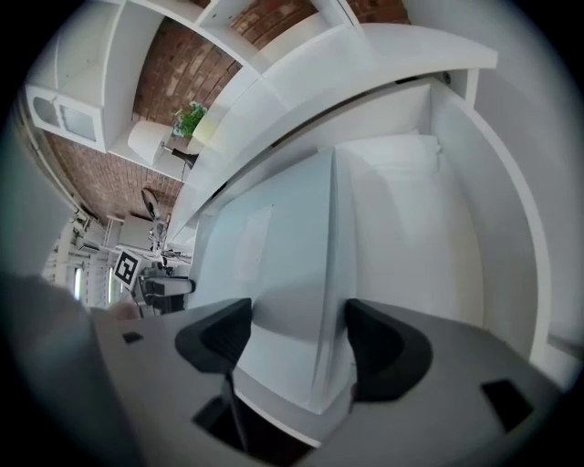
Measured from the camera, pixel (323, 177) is 4 inches away.
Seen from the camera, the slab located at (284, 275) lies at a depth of 4 inches.
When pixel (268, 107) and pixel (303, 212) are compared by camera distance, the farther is pixel (268, 107).
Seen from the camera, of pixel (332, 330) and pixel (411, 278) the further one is pixel (411, 278).
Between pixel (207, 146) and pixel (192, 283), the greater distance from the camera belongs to pixel (207, 146).
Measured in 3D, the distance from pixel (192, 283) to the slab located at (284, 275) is 8 inches.
